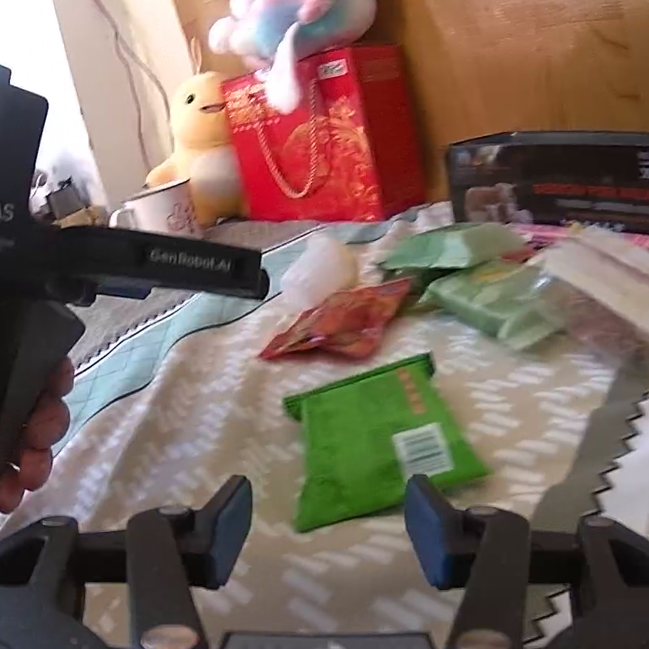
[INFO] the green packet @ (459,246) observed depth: 29.9 centimetres.
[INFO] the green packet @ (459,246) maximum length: 9.1 centimetres.
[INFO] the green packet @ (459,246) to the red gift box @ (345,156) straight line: 30.2 centimetres.
